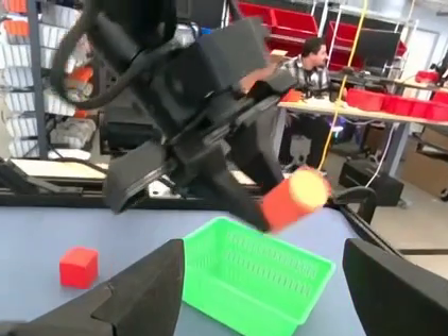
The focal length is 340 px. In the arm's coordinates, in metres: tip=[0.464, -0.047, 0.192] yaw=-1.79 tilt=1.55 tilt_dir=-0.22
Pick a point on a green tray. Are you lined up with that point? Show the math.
Green tray: pixel (256, 279)
Spot straight below the gripper: below the picture
Offset right in the picture ≈ 0.042 m
Offset up in the picture ≈ 0.242 m
Picture right, in the arm's axes = (cos(yaw), sin(yaw)) = (cos(-1.79), sin(-1.79)) = (-0.217, -0.976)
Picture up, in the arm's axes = (-sin(yaw), cos(yaw)) = (0.976, -0.217)
Move = offset right × picture right + offset up × picture up = 0.042 × (-0.217, -0.976) + 0.242 × (0.976, -0.217) = (0.227, -0.094) m
New position = tip + move = (0.464, -0.047) + (0.227, -0.094) = (0.691, -0.141) m
Distance to move = √(0.227² + (-0.094)²) = 0.246 m
Lined up (within 0.02 m)? 0.246 ≥ 0.02, so no
